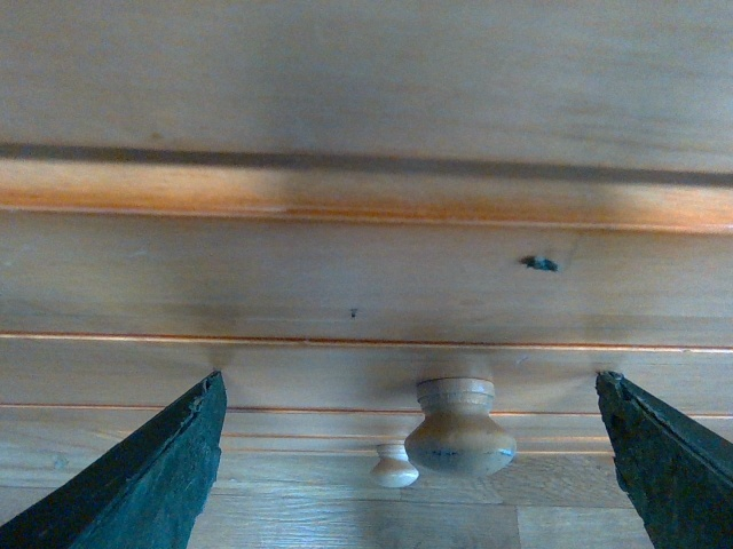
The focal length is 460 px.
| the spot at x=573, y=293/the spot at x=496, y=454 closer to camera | The spot at x=573, y=293 |
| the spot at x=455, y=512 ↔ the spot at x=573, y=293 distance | 38.8 cm |
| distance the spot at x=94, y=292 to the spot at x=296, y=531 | 38.2 cm |
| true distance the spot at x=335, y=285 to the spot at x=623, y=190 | 3.8 cm |
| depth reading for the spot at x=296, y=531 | 38.6 cm |
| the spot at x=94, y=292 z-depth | 6.9 cm |
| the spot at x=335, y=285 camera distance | 6.5 cm |
